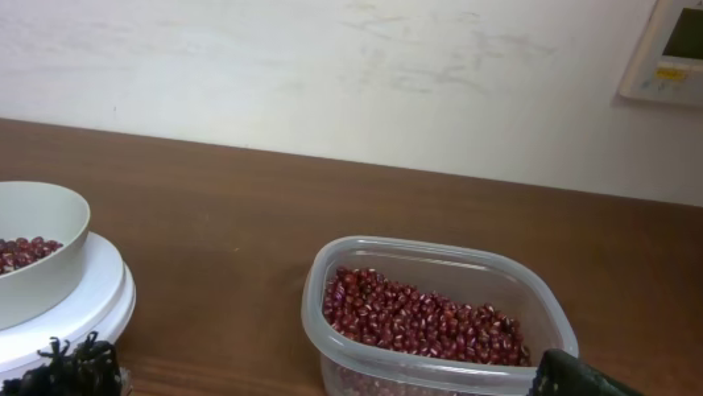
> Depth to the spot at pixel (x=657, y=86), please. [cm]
The camera is 55.7 centimetres from the spot at pixel (x=657, y=86).
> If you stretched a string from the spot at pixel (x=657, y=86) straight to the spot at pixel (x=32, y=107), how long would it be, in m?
I'd say 0.858 metres.
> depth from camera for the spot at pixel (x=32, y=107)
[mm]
Around 610 millimetres.
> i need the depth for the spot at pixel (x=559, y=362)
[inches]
Close to 3.5 inches.
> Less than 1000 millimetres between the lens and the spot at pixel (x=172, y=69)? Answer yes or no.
yes
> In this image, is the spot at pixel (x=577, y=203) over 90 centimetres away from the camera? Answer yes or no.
no
